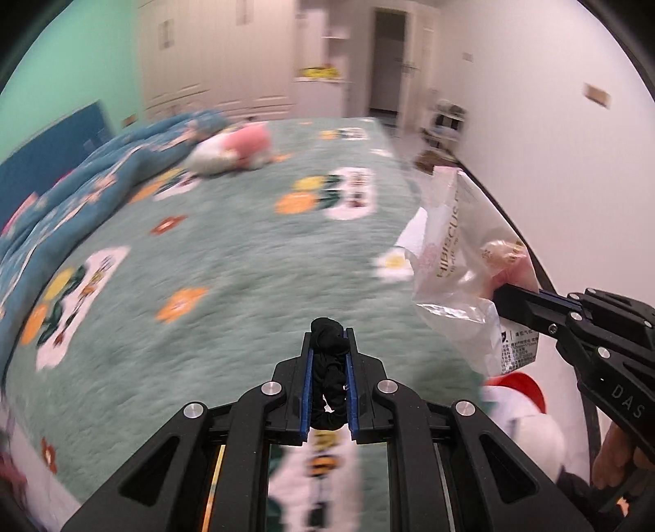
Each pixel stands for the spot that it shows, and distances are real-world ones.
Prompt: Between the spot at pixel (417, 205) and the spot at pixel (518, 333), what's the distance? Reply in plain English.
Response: Approximately 19 in.

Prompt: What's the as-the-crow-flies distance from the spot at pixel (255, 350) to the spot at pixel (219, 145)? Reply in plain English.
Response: approx 25 in

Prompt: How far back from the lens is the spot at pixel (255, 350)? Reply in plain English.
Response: 11 in from the camera.

